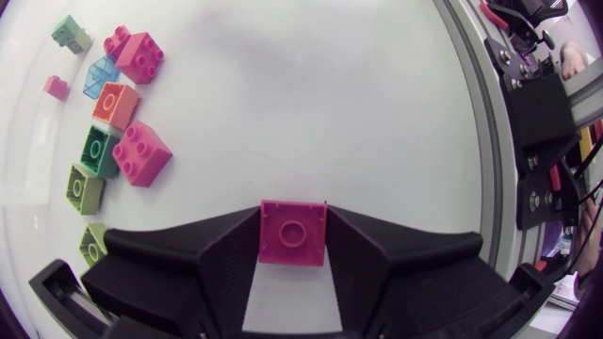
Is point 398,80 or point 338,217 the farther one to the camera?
point 398,80

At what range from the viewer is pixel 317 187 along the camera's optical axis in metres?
0.123

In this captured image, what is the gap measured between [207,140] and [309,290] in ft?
0.370

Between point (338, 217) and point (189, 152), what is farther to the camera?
point (189, 152)

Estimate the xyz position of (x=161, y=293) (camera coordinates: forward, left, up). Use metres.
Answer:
(0.032, 0.028, -0.030)

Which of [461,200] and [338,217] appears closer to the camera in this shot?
[338,217]

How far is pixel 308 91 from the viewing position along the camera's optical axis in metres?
0.136

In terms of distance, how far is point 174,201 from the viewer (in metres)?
0.120

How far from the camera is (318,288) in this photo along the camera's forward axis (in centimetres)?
11.0

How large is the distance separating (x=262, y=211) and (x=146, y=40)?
0.152 meters

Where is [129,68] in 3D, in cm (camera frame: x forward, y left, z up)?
(11.3, 11.9, 6.2)

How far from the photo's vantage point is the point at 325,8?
154 mm

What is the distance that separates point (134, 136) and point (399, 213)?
0.570ft

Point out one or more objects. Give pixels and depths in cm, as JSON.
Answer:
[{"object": "red duplo brick", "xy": [293, 231], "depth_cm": 9.4}]

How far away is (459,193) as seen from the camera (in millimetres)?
121

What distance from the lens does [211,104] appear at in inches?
5.27

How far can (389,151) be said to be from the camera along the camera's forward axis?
0.418ft

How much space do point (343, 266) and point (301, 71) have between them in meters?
0.121
